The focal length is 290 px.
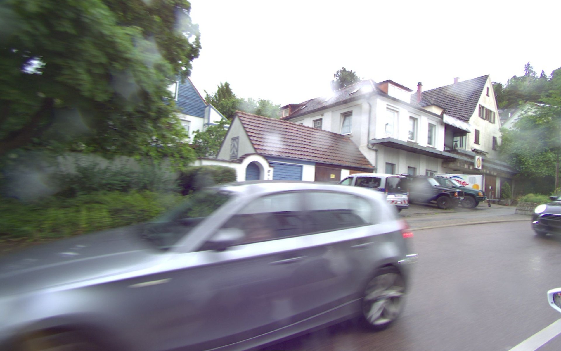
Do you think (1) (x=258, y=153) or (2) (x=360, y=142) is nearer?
(1) (x=258, y=153)

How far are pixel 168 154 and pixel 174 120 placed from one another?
47.1ft

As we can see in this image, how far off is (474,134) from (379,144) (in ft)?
62.1

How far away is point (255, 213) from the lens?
2.72m

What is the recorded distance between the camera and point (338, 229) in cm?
288

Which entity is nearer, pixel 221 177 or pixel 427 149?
pixel 221 177

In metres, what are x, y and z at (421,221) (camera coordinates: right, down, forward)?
(4.37, 1.33, 9.06)

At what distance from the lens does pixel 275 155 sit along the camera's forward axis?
14.6 metres

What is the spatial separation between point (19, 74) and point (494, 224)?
39.6 ft

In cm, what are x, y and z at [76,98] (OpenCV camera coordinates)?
(-360, -133, 502)

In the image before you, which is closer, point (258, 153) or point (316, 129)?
point (258, 153)

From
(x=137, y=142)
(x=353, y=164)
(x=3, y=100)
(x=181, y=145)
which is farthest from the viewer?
(x=181, y=145)

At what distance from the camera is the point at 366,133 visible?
61.8 ft

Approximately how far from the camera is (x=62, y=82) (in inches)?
188

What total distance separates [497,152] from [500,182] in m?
4.71

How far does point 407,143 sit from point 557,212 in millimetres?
12421

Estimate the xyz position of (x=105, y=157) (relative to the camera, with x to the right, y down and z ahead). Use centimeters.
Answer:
(-586, -63, 954)

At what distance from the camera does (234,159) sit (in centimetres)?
1249

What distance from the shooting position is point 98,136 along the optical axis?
7154mm

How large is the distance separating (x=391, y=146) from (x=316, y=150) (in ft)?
21.8

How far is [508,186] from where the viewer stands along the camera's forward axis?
29.8 meters

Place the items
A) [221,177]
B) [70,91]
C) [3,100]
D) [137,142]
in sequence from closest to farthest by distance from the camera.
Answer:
1. [70,91]
2. [3,100]
3. [137,142]
4. [221,177]

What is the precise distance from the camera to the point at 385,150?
1999 cm
